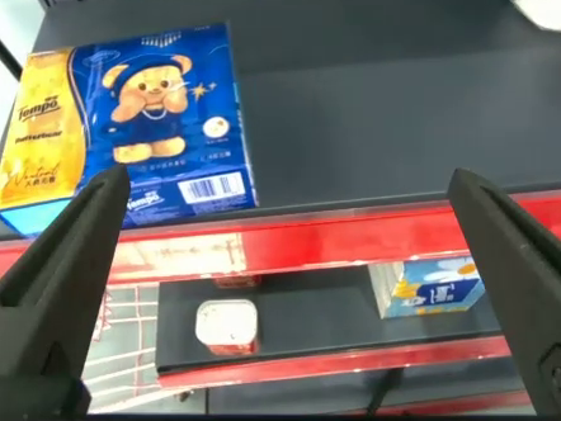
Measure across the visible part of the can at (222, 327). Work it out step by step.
Actual size ~ 8.6 cm
Endpoints: (196, 327), (257, 327)
Apparent size = 257 - 196 = 61 px
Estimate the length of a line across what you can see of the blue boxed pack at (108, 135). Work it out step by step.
Actual size ~ 15.9 cm
Endpoints: (3, 152), (239, 114)
Apparent size = sqrt((239 - 3)**2 + (152 - 114)**2) = 239 px
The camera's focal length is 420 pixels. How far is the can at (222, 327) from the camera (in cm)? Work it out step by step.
Distance = focal length * actual size / apparent size = 420 * 8.6 / 61 = 59.2 cm
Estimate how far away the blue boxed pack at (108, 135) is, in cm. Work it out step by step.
Distance = focal length * actual size / apparent size = 420 * 15.9 / 239 = 27.9 cm
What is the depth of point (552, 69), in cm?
33.6
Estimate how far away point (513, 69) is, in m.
0.34
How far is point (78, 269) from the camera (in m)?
0.09
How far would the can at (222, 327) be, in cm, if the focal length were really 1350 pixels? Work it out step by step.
Distance = focal length * actual size / apparent size = 1350 * 8.6 / 61 = 190.3 cm
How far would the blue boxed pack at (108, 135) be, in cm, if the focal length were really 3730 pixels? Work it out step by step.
Distance = focal length * actual size / apparent size = 3730 * 15.9 / 239 = 248.1 cm
